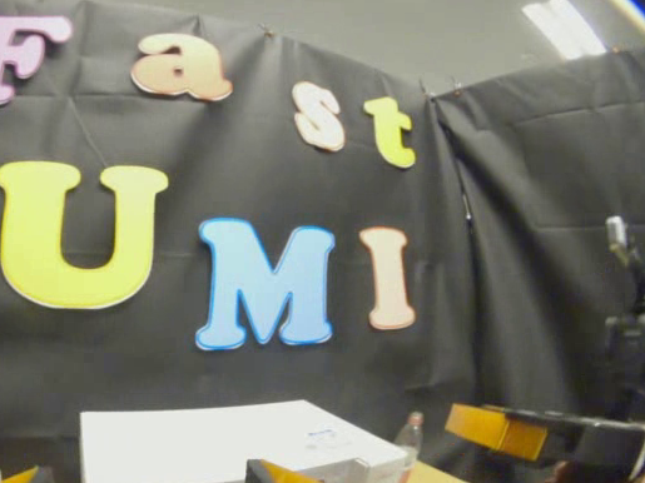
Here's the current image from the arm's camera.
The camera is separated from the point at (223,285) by 860 millimetres.
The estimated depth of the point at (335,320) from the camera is 1040 millimetres.
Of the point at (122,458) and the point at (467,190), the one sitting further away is the point at (467,190).
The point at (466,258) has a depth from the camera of 1373 millimetres.
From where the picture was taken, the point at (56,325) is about 603 millimetres away.
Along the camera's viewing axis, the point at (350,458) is 481 millimetres out.
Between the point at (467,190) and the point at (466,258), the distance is 281 millimetres.
